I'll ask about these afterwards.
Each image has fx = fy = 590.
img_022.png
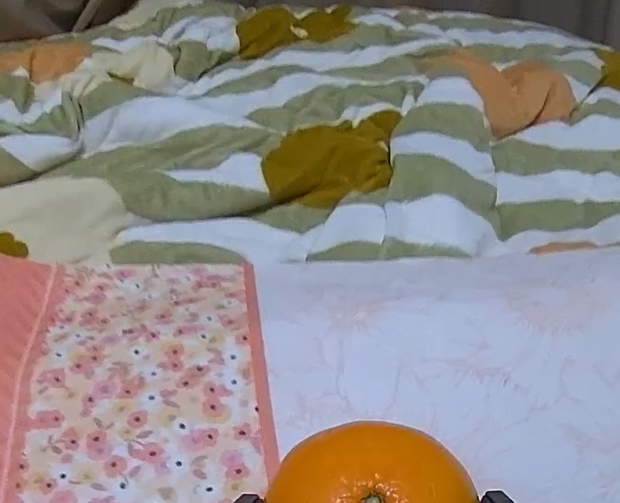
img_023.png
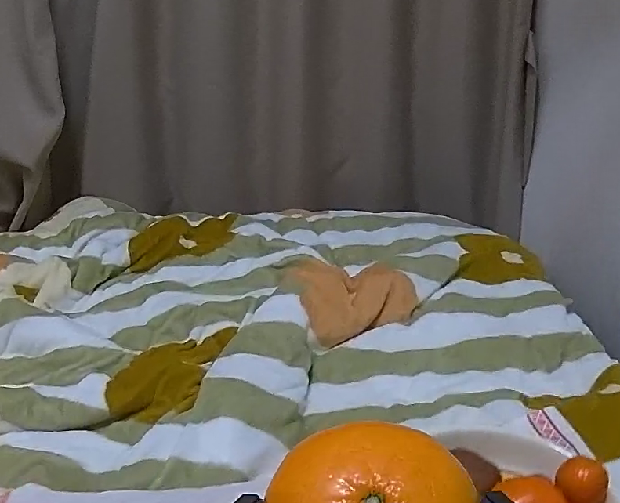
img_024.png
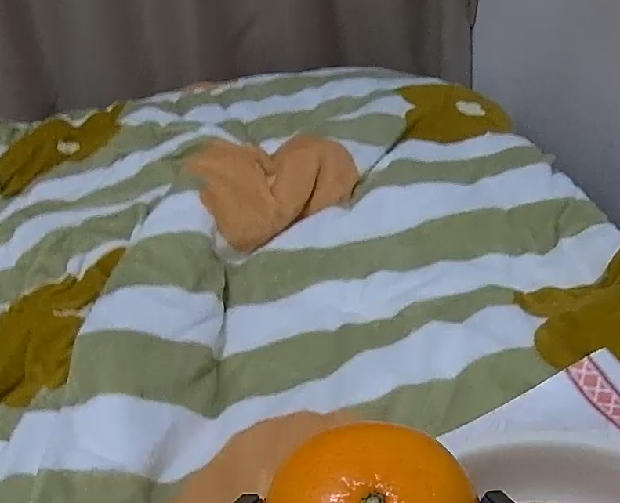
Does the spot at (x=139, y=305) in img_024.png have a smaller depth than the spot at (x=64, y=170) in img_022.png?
yes
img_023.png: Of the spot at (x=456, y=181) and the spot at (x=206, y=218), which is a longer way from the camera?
the spot at (x=456, y=181)
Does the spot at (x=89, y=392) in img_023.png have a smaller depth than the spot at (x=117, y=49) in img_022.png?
yes
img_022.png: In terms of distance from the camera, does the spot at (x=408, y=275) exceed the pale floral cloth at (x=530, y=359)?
yes
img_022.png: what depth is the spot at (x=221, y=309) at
0.286 metres
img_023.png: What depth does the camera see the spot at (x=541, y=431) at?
0.453 metres
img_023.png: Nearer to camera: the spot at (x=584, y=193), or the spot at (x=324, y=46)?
the spot at (x=584, y=193)
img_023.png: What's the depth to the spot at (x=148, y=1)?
1.233 metres
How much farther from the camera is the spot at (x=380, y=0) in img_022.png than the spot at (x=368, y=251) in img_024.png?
0.616 metres
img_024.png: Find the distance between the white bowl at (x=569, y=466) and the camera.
0.203 metres
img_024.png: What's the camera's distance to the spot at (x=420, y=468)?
0.130 metres
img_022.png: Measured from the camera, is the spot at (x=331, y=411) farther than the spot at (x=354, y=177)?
no
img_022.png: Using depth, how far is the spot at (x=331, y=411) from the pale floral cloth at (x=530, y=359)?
0.095 metres
